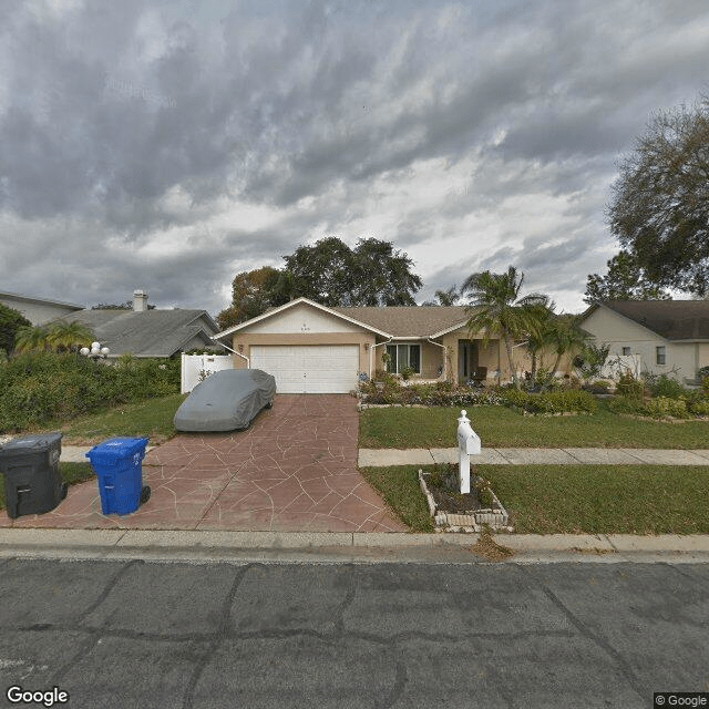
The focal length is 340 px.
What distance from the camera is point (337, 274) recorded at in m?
34.2

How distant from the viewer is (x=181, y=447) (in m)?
7.63

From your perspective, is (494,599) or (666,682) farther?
(494,599)

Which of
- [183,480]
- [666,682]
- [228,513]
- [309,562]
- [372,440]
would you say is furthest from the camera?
[372,440]

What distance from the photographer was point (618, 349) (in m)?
21.8

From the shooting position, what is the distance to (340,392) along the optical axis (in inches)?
591

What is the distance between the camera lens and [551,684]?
2.35 meters

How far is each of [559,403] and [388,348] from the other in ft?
27.3

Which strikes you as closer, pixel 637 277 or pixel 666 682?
pixel 666 682

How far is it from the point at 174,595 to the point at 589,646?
12.0ft

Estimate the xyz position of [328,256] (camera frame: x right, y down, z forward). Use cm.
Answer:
(-263, -991, 3406)

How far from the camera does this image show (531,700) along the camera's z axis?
223cm

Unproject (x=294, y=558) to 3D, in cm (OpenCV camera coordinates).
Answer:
(-69, 233, 384)

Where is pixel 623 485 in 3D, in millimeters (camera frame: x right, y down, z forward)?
(4315, 2109, 5410)

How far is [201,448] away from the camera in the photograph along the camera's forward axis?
7555 mm

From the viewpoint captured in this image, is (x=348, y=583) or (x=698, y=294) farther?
(x=698, y=294)

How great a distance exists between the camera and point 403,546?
4.07 m

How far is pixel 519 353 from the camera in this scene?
1778cm

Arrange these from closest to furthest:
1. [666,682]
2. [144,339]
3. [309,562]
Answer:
[666,682] → [309,562] → [144,339]

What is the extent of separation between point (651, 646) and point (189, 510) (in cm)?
526

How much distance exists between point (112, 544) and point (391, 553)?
343cm

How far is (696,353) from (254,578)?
2396cm

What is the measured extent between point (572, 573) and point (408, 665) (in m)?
2.18
